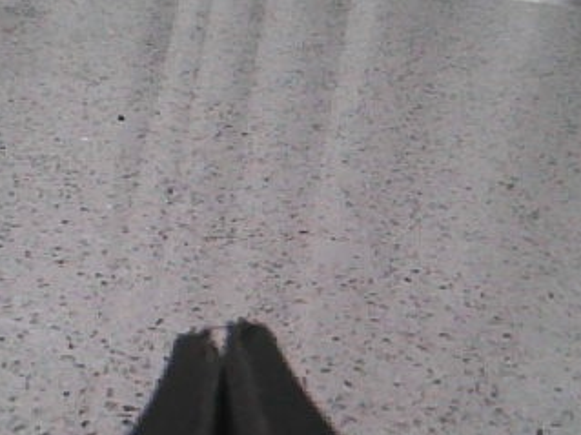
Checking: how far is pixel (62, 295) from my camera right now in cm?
25.1 cm

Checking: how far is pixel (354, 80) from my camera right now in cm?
42.8 cm

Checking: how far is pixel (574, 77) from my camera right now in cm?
47.4 cm

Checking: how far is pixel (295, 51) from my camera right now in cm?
45.2 cm

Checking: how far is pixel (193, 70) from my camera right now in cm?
41.1 cm

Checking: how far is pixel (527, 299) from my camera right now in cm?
28.7 cm

